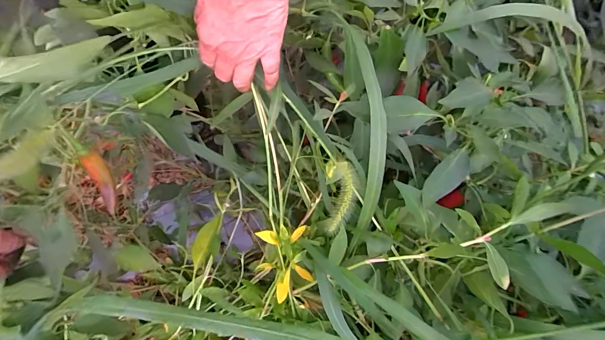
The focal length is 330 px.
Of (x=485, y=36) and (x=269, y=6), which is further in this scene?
(x=485, y=36)

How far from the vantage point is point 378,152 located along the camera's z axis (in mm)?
320

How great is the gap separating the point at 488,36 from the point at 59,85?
1.435ft

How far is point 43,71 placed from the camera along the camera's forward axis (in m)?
0.285

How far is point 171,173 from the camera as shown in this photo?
80.4cm

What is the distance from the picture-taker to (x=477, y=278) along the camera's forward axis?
0.362m

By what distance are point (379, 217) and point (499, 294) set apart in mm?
143

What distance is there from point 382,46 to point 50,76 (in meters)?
0.348

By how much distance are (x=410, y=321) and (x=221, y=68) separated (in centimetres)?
30.1

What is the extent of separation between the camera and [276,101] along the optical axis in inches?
14.58

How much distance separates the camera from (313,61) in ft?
1.491

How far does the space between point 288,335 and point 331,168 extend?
0.688 ft

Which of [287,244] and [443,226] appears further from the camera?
[287,244]

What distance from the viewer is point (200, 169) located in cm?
78.9

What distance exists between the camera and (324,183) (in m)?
0.394

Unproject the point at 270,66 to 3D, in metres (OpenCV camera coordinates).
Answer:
(-0.033, -0.104, 0.330)

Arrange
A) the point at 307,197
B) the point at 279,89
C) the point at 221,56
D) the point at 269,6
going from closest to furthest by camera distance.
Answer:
the point at 269,6, the point at 221,56, the point at 279,89, the point at 307,197

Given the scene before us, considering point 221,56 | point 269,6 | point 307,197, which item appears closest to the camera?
point 269,6

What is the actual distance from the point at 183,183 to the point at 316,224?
491 millimetres

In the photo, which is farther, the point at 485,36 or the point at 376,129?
the point at 485,36

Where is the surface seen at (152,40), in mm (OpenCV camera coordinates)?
(-167, -144, 366)

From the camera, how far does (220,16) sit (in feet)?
0.965

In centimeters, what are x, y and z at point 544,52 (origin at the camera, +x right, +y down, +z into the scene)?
(35.4, -17.2, 48.1)
